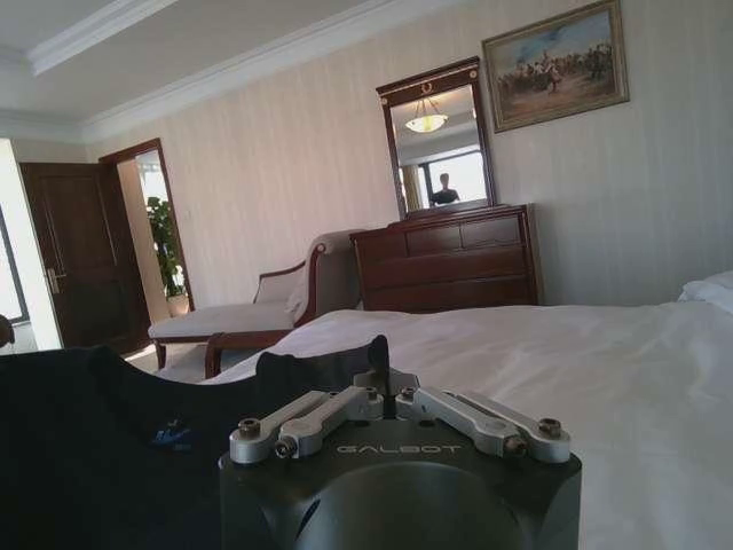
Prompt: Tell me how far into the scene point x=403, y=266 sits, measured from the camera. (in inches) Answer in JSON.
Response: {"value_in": 116.6}

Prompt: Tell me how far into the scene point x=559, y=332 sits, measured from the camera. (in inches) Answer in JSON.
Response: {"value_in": 37.0}

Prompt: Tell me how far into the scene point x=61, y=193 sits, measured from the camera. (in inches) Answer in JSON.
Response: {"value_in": 173.0}

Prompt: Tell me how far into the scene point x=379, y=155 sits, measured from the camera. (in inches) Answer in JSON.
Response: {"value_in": 134.2}

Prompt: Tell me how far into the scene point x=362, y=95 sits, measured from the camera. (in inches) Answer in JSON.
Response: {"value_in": 133.2}

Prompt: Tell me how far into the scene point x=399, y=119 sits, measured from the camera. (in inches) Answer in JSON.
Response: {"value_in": 127.9}

